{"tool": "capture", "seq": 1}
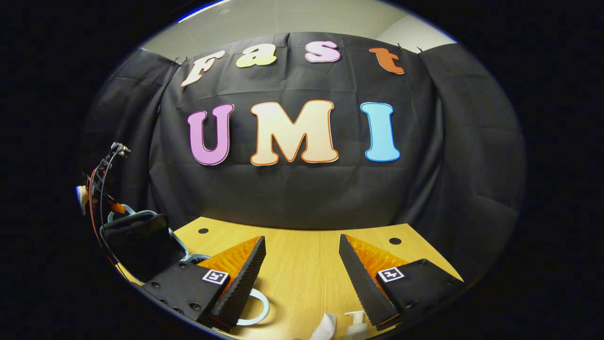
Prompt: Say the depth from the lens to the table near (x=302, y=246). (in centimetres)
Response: 52.5 centimeters

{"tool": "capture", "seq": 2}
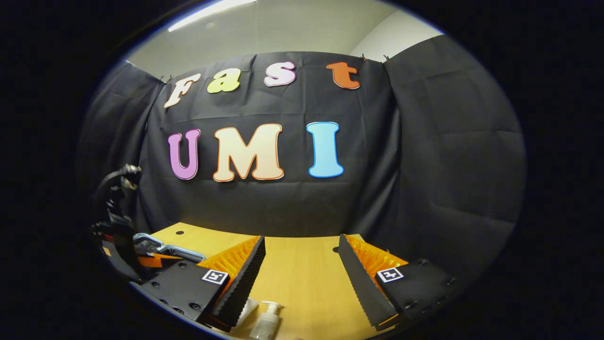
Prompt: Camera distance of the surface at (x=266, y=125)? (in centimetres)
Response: 71.8 centimeters

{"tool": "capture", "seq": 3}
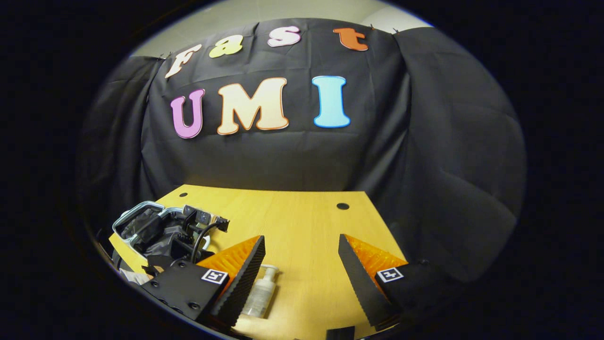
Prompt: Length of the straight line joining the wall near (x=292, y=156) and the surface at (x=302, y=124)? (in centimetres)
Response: 17.6 centimeters

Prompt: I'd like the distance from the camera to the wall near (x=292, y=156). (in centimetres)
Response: 72.0 centimeters

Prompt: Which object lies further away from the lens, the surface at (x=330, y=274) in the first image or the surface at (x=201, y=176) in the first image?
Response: the surface at (x=201, y=176) in the first image

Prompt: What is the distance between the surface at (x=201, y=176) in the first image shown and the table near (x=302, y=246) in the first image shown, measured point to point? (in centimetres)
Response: 61.2 centimeters

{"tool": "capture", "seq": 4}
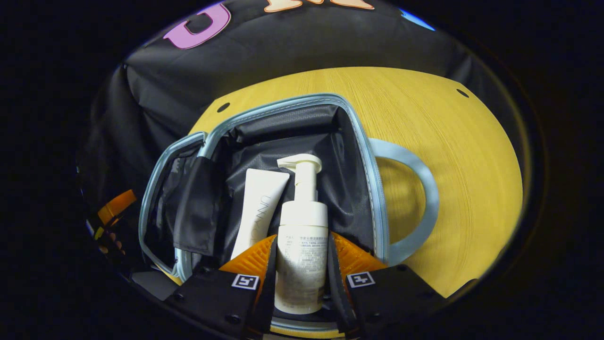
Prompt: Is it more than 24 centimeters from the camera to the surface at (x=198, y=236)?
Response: no

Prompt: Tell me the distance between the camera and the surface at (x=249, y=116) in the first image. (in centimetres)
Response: 60.6 centimeters

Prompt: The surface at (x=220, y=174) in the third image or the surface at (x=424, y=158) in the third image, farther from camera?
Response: the surface at (x=220, y=174) in the third image

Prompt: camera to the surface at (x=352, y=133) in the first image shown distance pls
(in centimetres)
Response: 60.0 centimeters

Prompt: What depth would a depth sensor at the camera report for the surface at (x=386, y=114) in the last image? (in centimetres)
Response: 23.2 centimeters

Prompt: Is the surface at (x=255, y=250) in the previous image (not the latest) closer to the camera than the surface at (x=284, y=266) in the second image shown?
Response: yes

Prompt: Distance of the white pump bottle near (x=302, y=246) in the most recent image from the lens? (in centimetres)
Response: 10.7 centimeters

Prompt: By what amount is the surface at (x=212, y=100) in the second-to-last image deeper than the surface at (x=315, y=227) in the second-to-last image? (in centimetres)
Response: 13.9 centimeters

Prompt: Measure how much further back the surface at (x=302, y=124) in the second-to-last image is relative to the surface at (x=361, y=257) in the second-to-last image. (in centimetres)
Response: 57.6 centimeters

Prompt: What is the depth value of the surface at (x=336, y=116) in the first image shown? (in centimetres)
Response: 59.7 centimeters

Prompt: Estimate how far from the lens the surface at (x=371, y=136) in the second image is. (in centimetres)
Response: 69.9 centimeters

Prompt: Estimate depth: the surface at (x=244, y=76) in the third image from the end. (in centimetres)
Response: 71.1 centimeters

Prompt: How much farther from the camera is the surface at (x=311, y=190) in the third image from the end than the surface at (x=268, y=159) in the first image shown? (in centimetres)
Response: 9.5 centimeters

